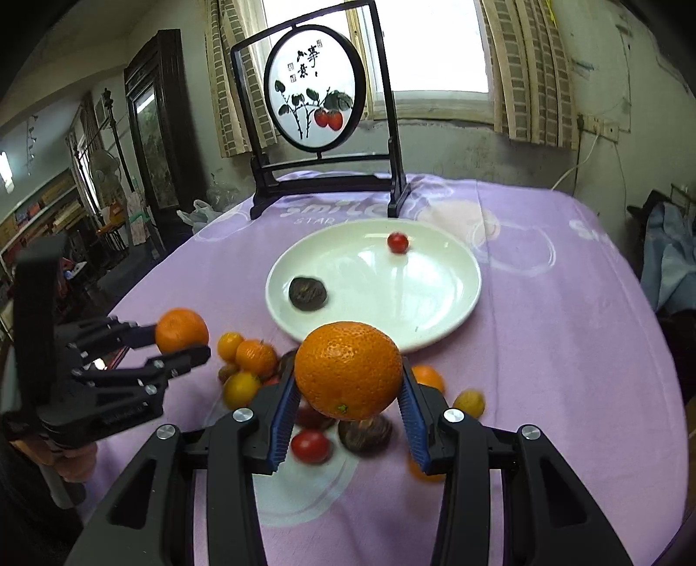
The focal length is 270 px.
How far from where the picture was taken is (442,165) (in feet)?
3.237

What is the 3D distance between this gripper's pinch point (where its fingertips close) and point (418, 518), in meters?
0.128

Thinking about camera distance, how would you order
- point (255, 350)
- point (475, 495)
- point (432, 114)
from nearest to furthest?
point (475, 495), point (255, 350), point (432, 114)

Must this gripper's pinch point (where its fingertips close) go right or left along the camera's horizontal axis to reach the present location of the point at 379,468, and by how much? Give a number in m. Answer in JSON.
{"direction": "right", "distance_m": 0.022}

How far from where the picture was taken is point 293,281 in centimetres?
31.7

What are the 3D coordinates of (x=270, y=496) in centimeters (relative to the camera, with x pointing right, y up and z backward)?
(-6.2, -15.7, -16.1)

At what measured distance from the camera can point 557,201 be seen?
16.80 inches

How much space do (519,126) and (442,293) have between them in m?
0.748

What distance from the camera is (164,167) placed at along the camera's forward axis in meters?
1.246

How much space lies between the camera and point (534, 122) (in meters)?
0.576

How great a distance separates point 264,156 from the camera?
59.0 cm

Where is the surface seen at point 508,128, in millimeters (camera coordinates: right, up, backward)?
(555, 587, -676)

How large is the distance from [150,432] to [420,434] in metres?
0.298

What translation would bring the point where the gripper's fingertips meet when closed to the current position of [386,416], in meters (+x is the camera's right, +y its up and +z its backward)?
(0.030, -0.063, -0.078)

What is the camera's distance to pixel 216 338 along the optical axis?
307mm

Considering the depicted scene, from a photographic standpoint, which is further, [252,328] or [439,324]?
[252,328]

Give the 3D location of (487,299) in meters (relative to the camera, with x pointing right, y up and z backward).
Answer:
(0.161, -0.004, -0.284)

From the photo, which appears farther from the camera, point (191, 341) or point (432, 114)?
point (432, 114)

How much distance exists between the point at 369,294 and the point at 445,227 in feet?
0.646

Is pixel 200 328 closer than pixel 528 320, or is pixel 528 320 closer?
pixel 200 328

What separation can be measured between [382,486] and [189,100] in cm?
193.2

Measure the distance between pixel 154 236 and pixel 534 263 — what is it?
2.150 meters

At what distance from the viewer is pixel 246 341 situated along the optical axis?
0.250 m

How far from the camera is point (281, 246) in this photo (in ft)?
1.488

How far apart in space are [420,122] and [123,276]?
2.001 m

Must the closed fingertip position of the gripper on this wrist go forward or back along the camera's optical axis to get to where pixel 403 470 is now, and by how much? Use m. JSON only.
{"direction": "forward", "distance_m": 0.039}

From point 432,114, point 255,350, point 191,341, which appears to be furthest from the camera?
point 432,114
